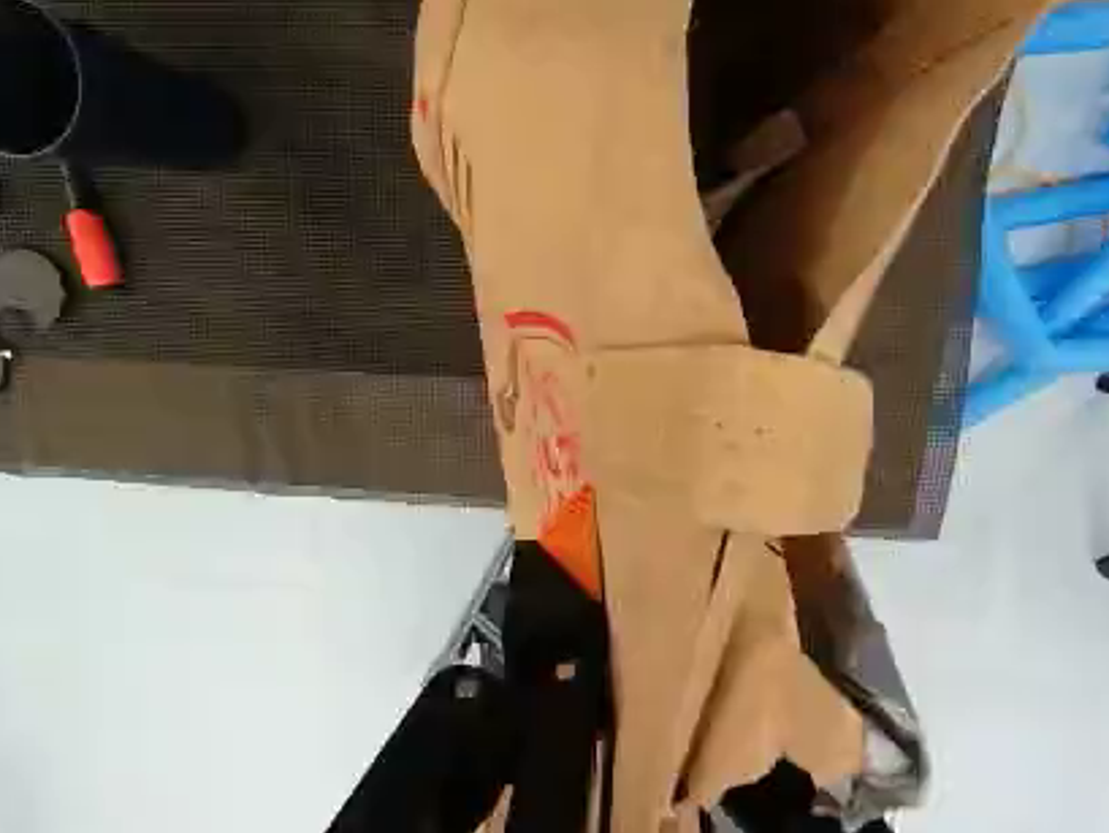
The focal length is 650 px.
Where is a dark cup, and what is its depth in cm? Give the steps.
Position in the image: (42, 85)
Edge pixels: (68, 157), (117, 42)
Size in pixels = sqrt((117 - 68)^2 + (157 - 42)^2) = 125 px
Physical size: about 7.7 cm
Depth = focal length * physical size / size in pixels = 650 * 7.7 / 125 = 40.0 cm
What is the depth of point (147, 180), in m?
0.534
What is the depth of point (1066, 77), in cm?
101.6
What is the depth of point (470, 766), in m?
0.118
